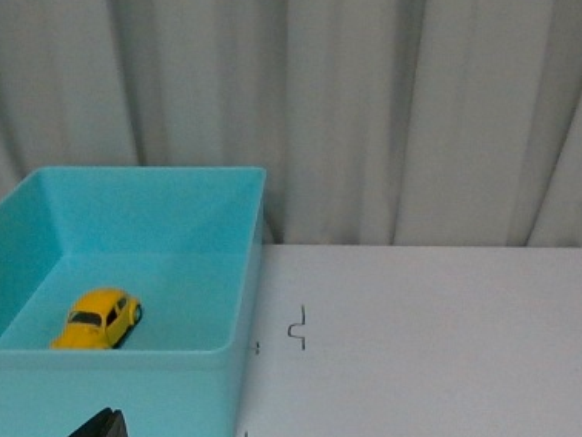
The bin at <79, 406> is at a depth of 38.0 centimetres.
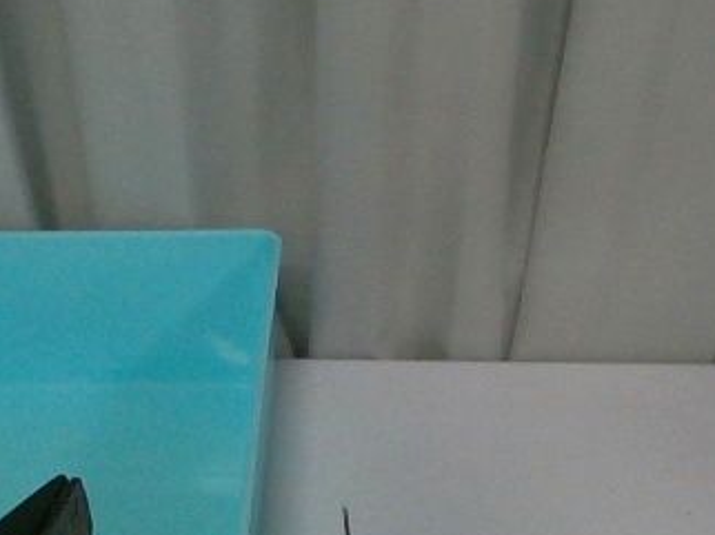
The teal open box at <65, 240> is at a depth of 48.3 centimetres.
